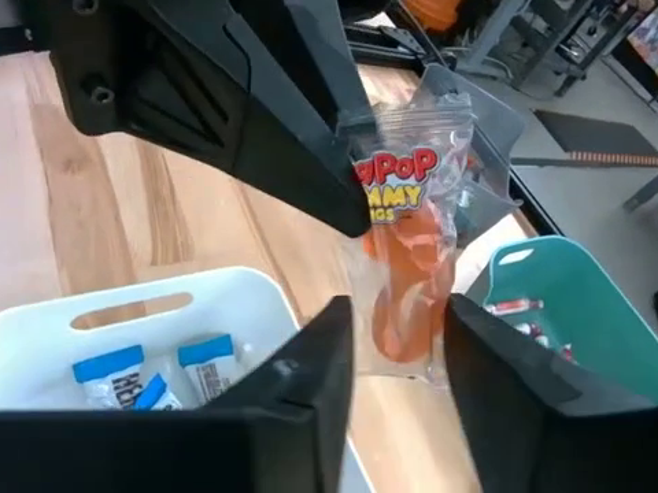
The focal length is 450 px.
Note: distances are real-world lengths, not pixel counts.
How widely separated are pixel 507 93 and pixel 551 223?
2817 millimetres

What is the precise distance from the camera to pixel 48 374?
234 millimetres

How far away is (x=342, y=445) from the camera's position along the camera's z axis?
8.2cm

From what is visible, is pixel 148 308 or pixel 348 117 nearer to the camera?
pixel 348 117

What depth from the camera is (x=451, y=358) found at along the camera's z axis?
0.10m

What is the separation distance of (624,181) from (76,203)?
3374 mm

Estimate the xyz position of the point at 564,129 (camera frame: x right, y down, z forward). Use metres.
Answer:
(1.650, -0.823, 2.973)

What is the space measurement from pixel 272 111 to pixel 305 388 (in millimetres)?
55

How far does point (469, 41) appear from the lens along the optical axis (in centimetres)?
297.6

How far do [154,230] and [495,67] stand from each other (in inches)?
127.23

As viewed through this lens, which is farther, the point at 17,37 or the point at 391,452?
the point at 391,452

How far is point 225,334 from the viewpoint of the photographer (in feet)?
0.92

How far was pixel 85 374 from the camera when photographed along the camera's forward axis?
0.24m

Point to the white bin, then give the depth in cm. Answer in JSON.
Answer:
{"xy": [136, 322], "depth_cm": 24.0}

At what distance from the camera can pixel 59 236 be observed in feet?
1.01

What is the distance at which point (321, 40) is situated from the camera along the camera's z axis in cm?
10.2

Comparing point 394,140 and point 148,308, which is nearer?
point 394,140

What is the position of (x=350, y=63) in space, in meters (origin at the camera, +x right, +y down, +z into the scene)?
(0.005, -0.043, 0.103)
